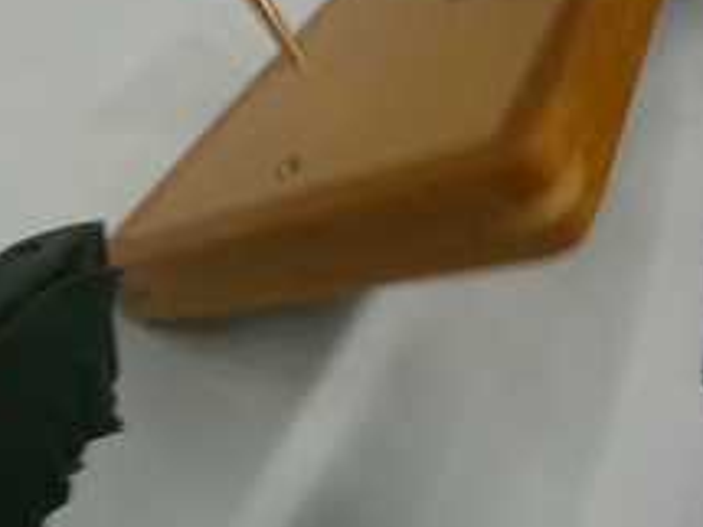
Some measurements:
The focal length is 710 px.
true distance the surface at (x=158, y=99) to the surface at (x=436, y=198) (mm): 152
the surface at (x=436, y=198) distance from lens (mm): 105
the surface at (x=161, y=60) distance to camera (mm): 241
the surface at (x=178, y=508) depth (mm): 158
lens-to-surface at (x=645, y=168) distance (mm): 257
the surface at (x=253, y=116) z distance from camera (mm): 181
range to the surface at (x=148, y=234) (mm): 158
